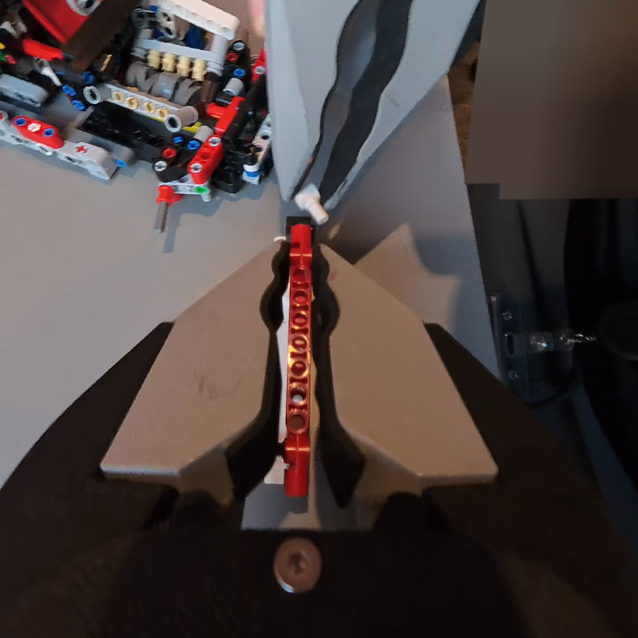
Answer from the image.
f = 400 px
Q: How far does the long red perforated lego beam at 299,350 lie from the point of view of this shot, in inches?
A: roughly 4.9 inches
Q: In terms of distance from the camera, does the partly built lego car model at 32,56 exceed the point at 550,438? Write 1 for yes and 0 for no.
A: 1
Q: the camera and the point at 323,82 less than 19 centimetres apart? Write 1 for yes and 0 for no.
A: 1
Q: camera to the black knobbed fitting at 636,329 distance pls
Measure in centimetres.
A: roughly 22.2 centimetres
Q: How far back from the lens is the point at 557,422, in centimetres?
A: roughly 27.7 centimetres
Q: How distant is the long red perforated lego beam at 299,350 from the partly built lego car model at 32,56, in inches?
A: roughly 8.6 inches
